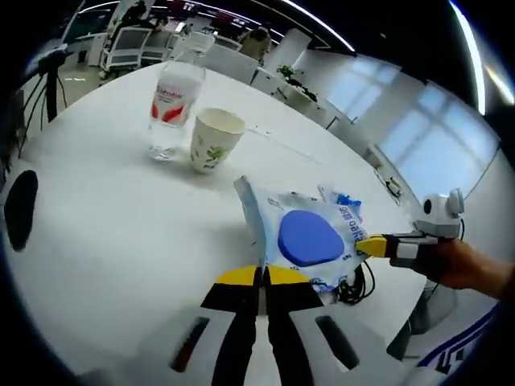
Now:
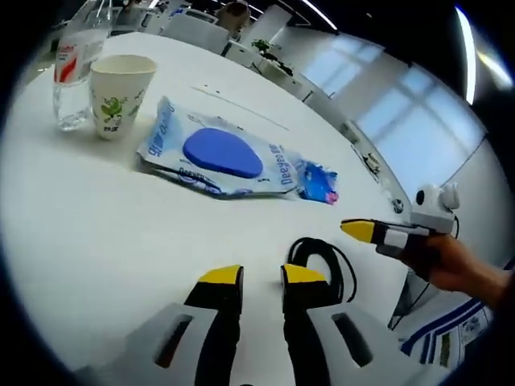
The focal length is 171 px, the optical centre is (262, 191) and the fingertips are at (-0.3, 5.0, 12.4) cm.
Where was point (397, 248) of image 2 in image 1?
[409, 260]
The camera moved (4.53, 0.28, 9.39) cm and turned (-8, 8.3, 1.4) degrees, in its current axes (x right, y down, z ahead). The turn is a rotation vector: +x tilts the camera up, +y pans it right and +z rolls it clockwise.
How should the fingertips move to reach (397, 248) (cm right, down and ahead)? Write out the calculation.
Same point in image 1: (409, 260)
Lens distortion: too large to triangulate
Depth by eye: about 15.9 cm
Right of the camera: about 17.2 cm
Down from the camera: about 7.4 cm
Offset = (right, down, depth) - fingertips = (17.2, 7.4, 15.9) - (-0.3, 5.0, 12.4) = (17.5, 2.4, 3.5) cm
If I closed now, would that point be between the fingertips? no
